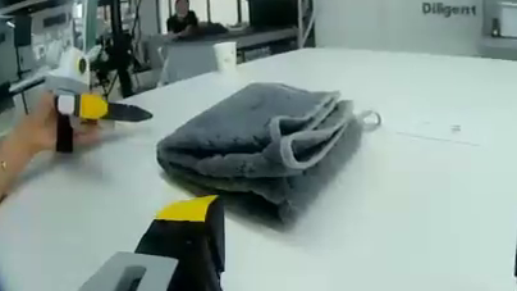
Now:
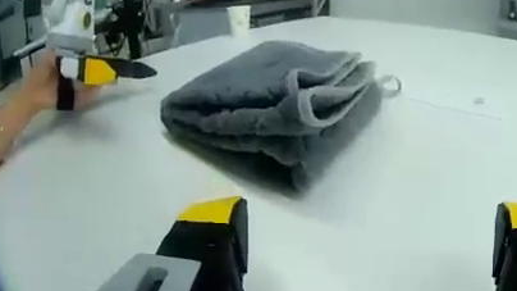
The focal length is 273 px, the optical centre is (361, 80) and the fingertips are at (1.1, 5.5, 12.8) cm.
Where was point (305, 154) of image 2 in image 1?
[290, 192]
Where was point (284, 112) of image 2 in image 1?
[269, 157]
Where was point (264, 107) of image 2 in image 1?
[251, 152]
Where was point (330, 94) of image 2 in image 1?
[310, 137]
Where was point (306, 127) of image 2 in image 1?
[289, 169]
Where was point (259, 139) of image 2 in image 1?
[248, 180]
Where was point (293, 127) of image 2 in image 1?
[278, 170]
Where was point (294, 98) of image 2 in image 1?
[277, 144]
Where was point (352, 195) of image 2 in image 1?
[336, 227]
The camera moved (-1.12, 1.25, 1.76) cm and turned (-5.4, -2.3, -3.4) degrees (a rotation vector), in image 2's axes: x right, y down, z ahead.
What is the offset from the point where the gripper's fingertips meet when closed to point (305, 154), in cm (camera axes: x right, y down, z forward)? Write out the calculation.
Same point in image 1: (290, 192)
Lens distortion: too large to triangulate
Estimated depth ≈ 17.1 cm
Right of the camera ≈ -3.7 cm
Down from the camera ≈ 4.8 cm
From the fingertips = (right, down, depth) - fingertips = (-3.7, 4.8, 17.1) - (1.1, 5.5, 12.8) = (-4.8, -0.7, 4.3) cm
Between the fingers? no
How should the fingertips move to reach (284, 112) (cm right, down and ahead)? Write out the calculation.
Same point in image 1: (269, 157)
Lens distortion: too large to triangulate
Estimated depth ≈ 15.6 cm
Right of the camera ≈ -4.6 cm
Down from the camera ≈ 1.9 cm
From the fingertips = (right, down, depth) - fingertips = (-4.6, 1.9, 15.6) - (1.1, 5.5, 12.8) = (-5.7, -3.6, 2.8) cm
Between the fingers? no
